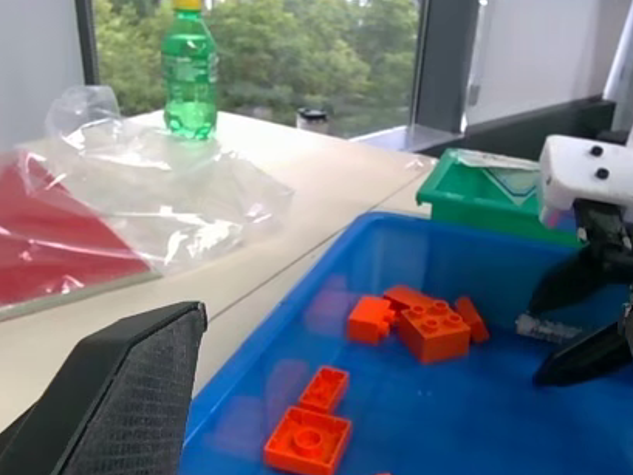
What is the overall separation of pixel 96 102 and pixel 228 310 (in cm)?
31.0

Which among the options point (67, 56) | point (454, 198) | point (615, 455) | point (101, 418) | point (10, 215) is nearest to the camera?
point (101, 418)

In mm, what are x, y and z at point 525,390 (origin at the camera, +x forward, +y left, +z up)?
(316, -112, -83)

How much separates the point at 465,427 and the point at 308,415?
7.8 centimetres

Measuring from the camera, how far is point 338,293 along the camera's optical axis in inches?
13.73

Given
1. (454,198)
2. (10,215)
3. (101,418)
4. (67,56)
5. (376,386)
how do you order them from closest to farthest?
1. (101,418)
2. (376,386)
3. (454,198)
4. (10,215)
5. (67,56)

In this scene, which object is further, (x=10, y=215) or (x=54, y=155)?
(x=54, y=155)

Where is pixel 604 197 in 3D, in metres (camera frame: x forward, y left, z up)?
(0.253, -0.122, 0.017)

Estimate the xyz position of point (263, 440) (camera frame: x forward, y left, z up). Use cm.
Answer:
(26.6, 2.3, -9.0)

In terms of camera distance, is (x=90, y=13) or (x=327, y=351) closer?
(x=327, y=351)

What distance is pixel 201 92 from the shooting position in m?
0.69

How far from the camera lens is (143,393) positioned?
75 mm

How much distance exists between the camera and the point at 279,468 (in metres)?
0.26

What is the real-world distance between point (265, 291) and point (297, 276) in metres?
0.04

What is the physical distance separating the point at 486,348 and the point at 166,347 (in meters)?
0.30

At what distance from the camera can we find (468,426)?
0.29 meters

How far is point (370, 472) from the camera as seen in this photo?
259 mm

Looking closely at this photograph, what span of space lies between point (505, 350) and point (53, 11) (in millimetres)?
802

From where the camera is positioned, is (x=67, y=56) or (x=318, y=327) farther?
(x=67, y=56)

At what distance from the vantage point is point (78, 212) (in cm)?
47.7

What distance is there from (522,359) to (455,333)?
0.141 feet

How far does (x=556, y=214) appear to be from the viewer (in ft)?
0.88

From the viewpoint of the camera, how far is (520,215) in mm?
381
